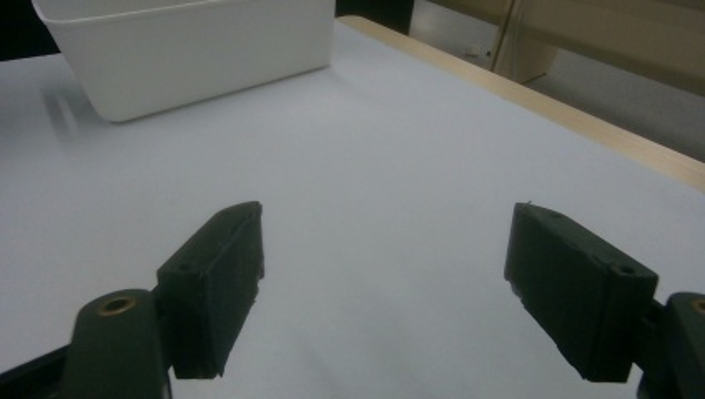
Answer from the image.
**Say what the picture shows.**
Two dark gripper fingers are held open over a white-covered surface, with a white plastic container near the upper left and a pale wooden edge on the right.

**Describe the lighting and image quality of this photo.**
The lighting is dim and the image looks somewhat soft and grainy.

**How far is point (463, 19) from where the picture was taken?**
266.6 centimeters

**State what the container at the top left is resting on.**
The white surface

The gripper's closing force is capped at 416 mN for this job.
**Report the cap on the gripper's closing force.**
The closing force is capped at 416 mN.

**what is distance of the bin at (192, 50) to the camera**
33.6 centimeters

